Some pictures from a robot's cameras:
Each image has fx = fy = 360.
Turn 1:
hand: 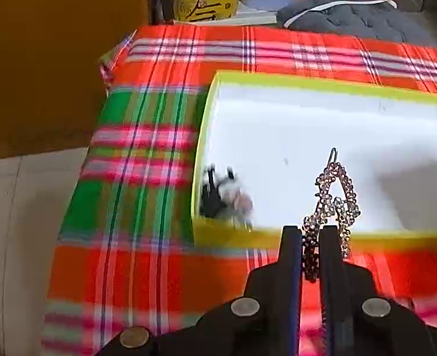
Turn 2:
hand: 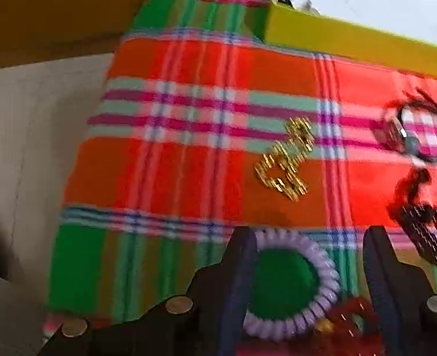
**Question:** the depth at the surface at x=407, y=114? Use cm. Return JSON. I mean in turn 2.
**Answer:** {"value_cm": 20.9}

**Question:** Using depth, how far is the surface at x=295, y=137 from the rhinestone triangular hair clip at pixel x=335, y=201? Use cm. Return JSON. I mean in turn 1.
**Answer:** {"value_cm": 16.4}

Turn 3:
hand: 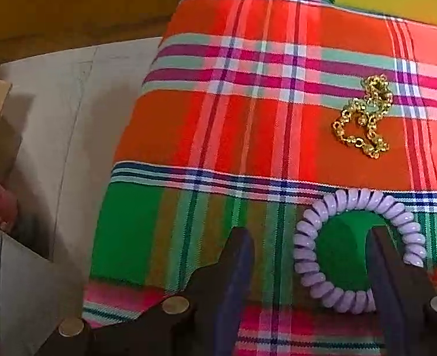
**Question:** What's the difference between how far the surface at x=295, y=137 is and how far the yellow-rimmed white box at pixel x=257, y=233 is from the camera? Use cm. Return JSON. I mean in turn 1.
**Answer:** {"value_cm": 8.3}

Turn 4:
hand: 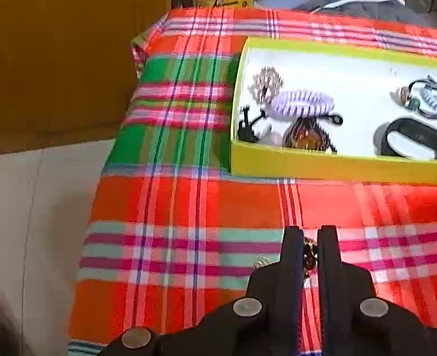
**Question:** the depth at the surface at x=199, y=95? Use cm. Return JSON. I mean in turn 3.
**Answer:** {"value_cm": 17.7}

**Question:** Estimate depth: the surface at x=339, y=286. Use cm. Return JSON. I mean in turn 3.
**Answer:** {"value_cm": 12.8}

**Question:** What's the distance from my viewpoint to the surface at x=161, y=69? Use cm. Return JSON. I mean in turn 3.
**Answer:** {"value_cm": 18.9}

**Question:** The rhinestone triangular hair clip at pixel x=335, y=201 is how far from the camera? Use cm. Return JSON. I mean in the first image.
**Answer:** {"value_cm": 14.2}

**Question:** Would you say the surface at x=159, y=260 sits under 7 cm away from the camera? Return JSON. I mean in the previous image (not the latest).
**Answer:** {"value": false}

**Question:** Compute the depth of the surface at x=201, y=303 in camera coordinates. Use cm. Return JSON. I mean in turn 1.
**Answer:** {"value_cm": 21.6}

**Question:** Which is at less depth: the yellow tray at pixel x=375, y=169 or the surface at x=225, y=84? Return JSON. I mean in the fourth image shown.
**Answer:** {"value": "yellow tray at pixel x=375, y=169"}

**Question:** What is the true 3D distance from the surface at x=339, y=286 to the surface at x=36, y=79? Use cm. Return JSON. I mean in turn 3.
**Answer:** {"value_cm": 101.9}

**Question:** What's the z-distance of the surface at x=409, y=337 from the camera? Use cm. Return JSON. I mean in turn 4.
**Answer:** {"value_cm": 6.4}

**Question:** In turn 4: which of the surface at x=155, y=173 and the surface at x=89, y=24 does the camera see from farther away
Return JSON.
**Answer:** {"value": "surface at x=89, y=24"}

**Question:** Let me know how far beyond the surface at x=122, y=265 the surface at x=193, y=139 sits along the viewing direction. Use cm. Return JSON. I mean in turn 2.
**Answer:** {"value_cm": 3.4}

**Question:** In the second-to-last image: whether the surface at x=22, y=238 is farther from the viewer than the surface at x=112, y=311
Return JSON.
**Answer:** {"value": true}

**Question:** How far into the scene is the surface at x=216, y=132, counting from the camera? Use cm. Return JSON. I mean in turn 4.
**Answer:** {"value_cm": 29.9}

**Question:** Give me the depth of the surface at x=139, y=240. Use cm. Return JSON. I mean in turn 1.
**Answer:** {"value_cm": 24.1}

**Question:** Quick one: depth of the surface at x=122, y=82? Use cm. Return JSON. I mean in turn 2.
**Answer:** {"value_cm": 21.5}

